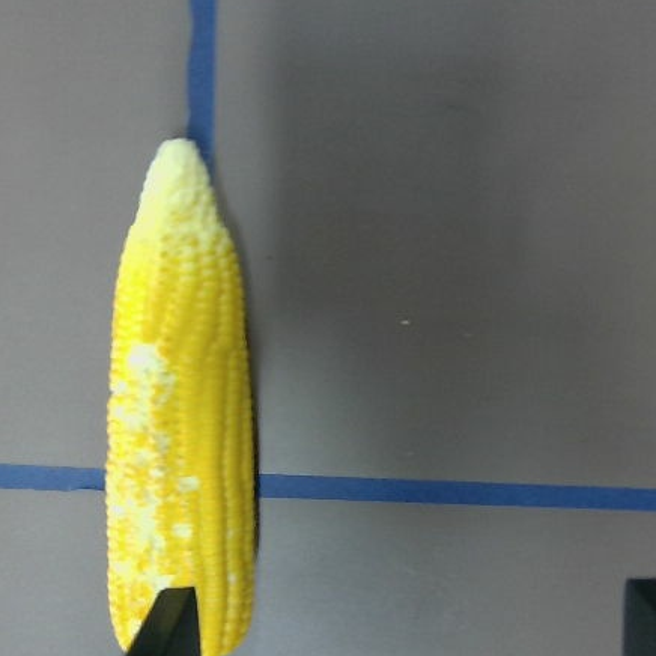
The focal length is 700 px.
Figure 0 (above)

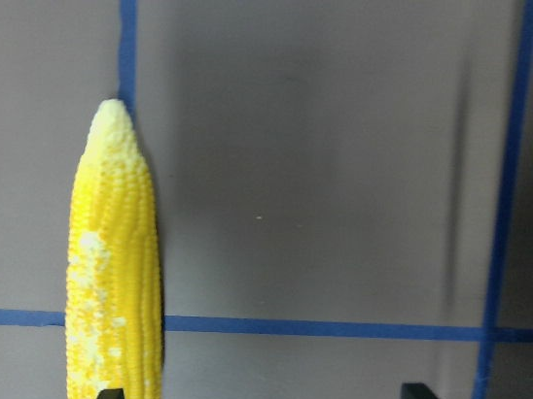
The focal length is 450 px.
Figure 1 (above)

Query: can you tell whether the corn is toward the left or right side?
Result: left
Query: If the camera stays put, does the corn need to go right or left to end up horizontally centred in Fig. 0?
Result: right
